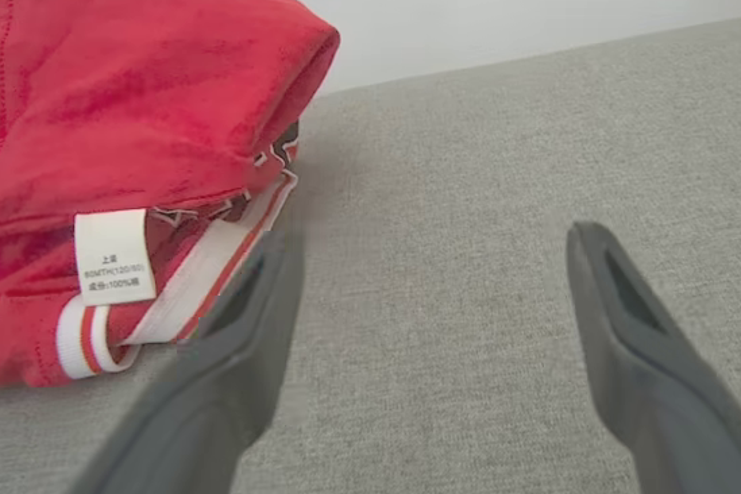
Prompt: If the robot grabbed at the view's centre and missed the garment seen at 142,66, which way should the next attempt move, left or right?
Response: Left.

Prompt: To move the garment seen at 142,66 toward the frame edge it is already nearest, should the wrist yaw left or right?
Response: Right.

